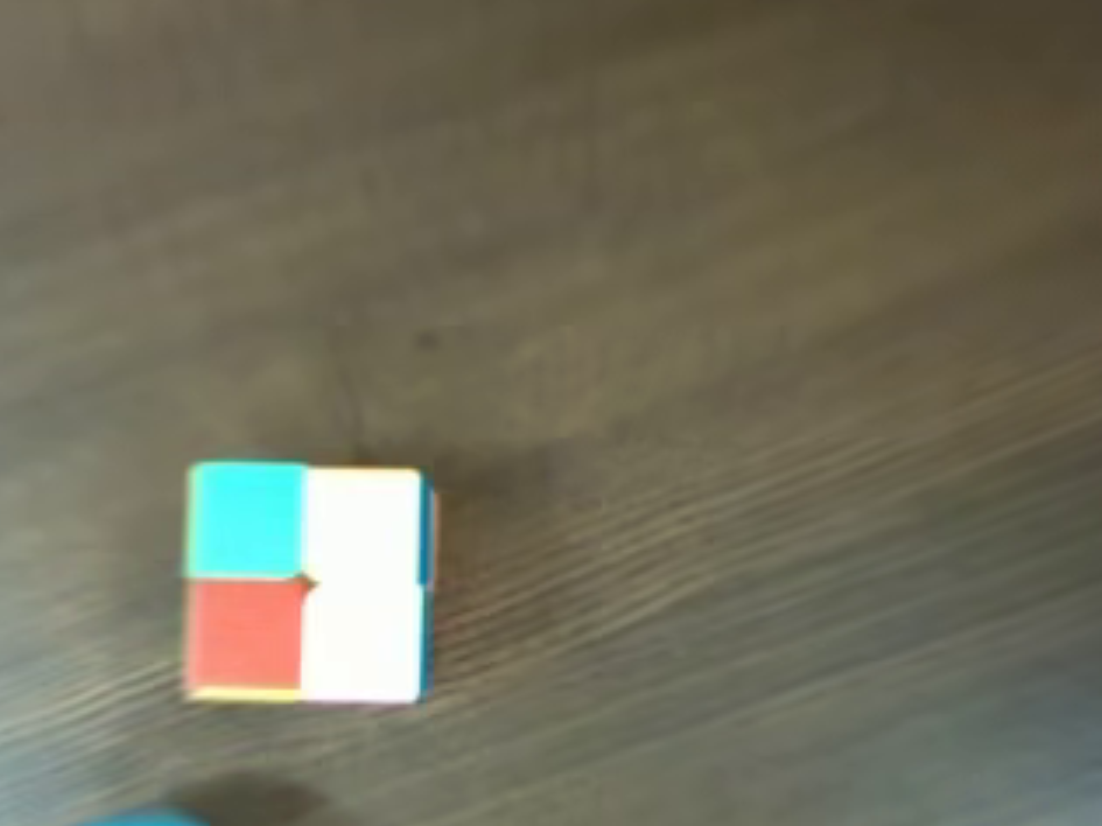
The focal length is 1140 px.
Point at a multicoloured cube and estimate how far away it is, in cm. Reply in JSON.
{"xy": [306, 537], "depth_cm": 24.3}
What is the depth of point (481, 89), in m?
0.308
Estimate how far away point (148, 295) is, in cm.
30.1
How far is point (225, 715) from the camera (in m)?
0.288
